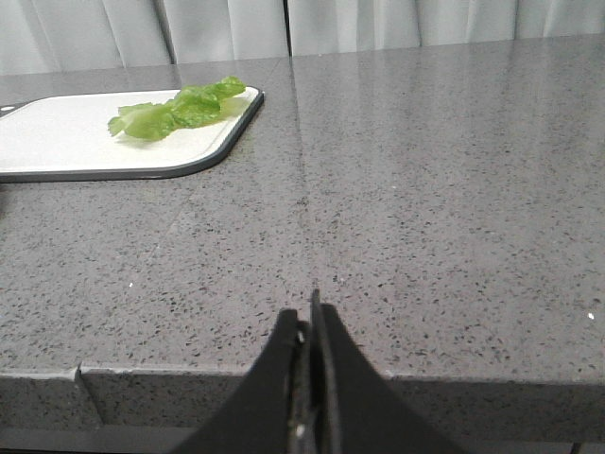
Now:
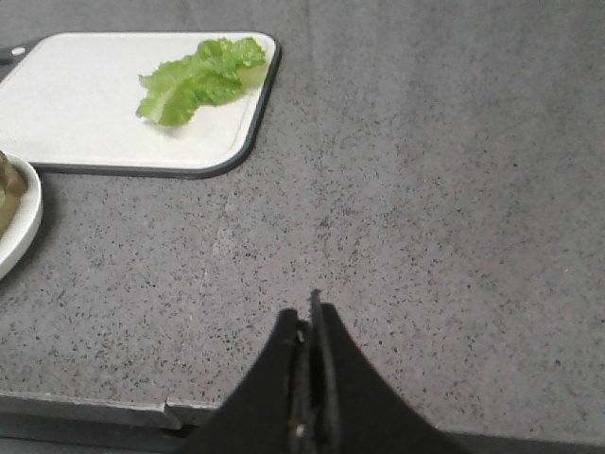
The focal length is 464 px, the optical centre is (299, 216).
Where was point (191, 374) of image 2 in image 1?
[119, 336]
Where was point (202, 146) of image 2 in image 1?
[174, 153]
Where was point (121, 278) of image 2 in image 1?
[57, 256]
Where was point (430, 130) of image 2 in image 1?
[414, 134]
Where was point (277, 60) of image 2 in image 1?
[259, 100]
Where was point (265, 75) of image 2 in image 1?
[245, 108]
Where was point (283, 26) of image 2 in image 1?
[266, 85]
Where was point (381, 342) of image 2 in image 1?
[367, 294]
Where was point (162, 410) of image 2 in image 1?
[71, 376]
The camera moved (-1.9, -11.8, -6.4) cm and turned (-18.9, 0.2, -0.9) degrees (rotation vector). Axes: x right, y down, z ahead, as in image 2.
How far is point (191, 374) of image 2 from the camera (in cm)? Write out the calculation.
In image 1: (119, 336)
Lens distortion: small
Corrected for the turn = (119, 336) rotated by (18.9, -0.2, 0.9) degrees = (122, 178)
Parallax in y = 178 - 374 = -196 px
Pixels from centre = 178 - 216 = -38 px
Depth = (focal length * move down - pixels from centre * move ahead) / parallax = (464 * (-11.8) - (-38) * (-6.4)) / (-196) = (-5475.2 - 243.2) / (-196) = -5718.4 / (-196) = 29.2 cm
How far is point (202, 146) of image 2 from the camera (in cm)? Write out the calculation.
In image 1: (174, 153)
Lens distortion: small
Corrected for the turn = (174, 153) rotated by (18.9, -0.2, 0.9) degrees = (161, -19)
Parallax in y = -19 - 146 = -165 px
Pixels from centre = -19 - 216 = -235 px
Depth = (focal length * move down - pixels from centre * move ahead) / parallax = (464 * (-11.8) - (-235) * (-6.4)) / (-165) = (-5475.2 - 1504) / (-165) = -6979.2 / (-165) = 42.3 cm
